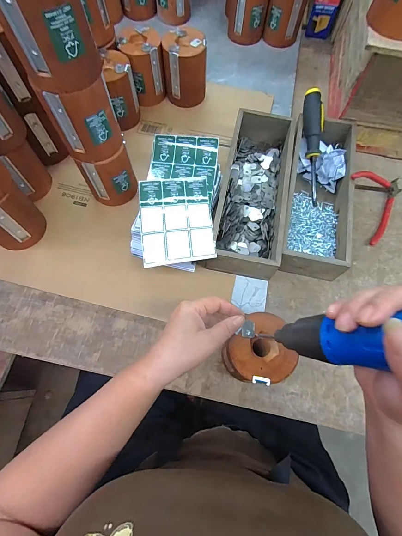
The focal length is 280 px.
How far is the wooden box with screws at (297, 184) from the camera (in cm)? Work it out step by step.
Endpoints: (333, 120), (314, 278)
True size ≈ 26.6 cm
Apparent size = √((333 − 314)² + (278 − 120)²) = 159 px
Depth = focal length × true size / apparent size = 280 × 26.6 / 159 = 46.8 cm
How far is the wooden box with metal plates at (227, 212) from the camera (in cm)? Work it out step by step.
Endpoints: (272, 115), (238, 275)
True size ≈ 26.9 cm
Apparent size = √((272 − 238)² + (275 − 115)²) = 164 px
Depth = focal length × true size / apparent size = 280 × 26.9 / 164 = 45.9 cm
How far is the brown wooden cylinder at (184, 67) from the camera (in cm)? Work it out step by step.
Endpoints: (182, 27), (189, 107)
True size ≈ 15.6 cm
Apparent size = √((189 − 182)² + (107 − 27)²) = 80 px
Depth = focal length × true size / apparent size = 280 × 15.6 / 80 = 54.6 cm
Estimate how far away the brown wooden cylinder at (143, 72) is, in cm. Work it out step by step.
Endpoints: (138, 29), (145, 106)
True size ≈ 14.7 cm
Apparent size = √((145 − 138)² + (106 − 29)²) = 77 px
Depth = focal length × true size / apparent size = 280 × 14.7 / 77 = 53.5 cm
